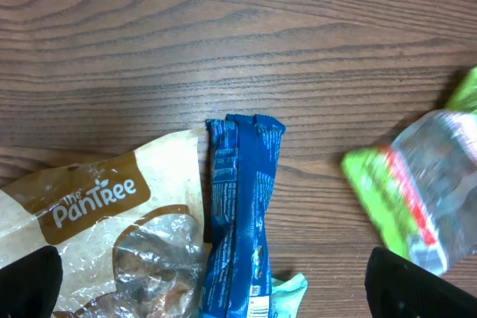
<question>relative position of the teal packet at 289,290 wrt fingertips in gripper coords
Measure in inches.</question>
<answer>right by 2.6, down by 5.0, forward by 3.7</answer>
<question>Tell me how much farther the gripper must advance to line up with the beige snack pouch. Measure in inches. Just the number.</question>
<answer>3.2</answer>
<question>The beige snack pouch right of the gripper? Return a boolean.</question>
<answer>false</answer>
